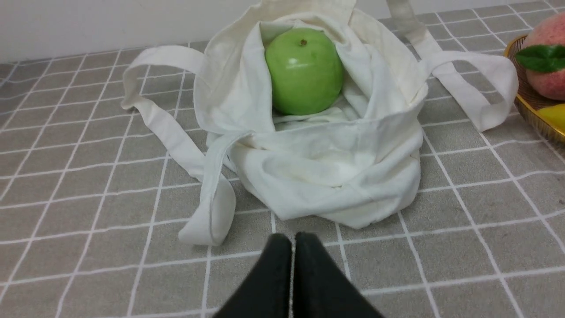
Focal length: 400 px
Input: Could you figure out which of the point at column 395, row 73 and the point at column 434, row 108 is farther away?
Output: The point at column 434, row 108.
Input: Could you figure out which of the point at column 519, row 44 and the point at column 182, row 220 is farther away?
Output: The point at column 519, row 44.
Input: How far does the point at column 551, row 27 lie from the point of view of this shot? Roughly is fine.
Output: 340 mm.
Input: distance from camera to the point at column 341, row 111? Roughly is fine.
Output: 366 mm.
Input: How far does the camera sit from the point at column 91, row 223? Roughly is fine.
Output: 321 mm.
